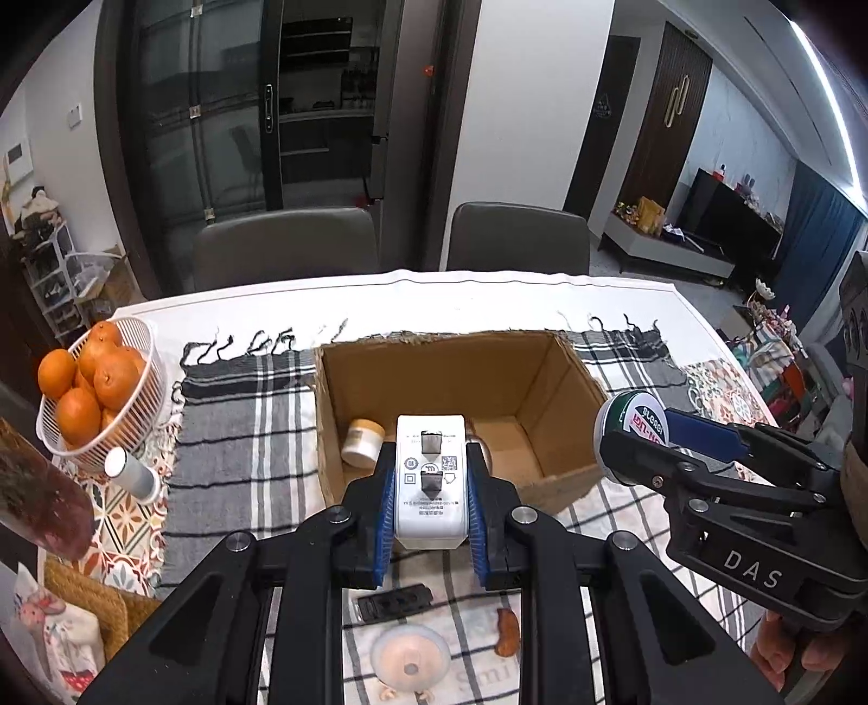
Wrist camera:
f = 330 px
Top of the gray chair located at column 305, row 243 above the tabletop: 106 mm
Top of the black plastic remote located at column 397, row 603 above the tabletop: 40 mm
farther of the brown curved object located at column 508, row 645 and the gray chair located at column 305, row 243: The gray chair
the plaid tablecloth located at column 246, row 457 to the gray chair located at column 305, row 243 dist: 403 mm
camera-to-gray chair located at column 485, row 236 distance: 673 mm
